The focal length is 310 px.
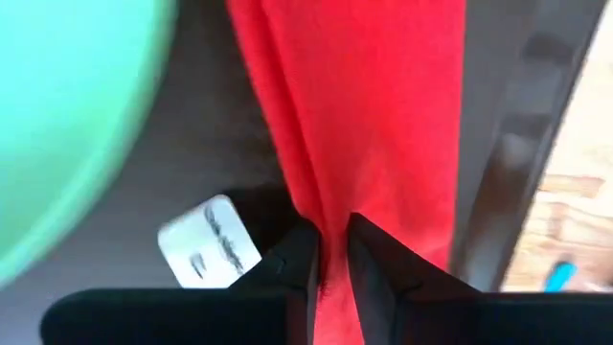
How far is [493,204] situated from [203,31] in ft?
0.617

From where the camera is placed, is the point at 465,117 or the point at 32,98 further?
the point at 465,117

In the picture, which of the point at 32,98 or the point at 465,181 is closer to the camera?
the point at 32,98

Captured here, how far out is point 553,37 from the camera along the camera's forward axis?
17.1cm

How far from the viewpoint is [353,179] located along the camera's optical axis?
0.139 metres

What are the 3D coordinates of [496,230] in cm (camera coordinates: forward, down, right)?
(20.1, 3.7, 12.3)

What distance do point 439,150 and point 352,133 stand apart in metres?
0.056

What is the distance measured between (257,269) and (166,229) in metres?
0.084

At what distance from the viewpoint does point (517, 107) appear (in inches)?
6.96

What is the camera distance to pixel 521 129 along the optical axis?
0.183m

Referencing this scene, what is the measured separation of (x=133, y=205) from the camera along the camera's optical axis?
12.8 centimetres

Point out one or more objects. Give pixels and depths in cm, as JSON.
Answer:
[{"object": "small white tag", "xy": [209, 241], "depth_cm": 13.9}]

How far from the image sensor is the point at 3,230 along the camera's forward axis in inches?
3.94

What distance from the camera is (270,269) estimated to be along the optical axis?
0.218 ft

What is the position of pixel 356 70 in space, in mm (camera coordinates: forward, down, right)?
(131, -44, 20)

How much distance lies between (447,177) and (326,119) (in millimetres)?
84

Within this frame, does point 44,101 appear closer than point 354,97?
Yes

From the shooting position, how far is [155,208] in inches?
5.13
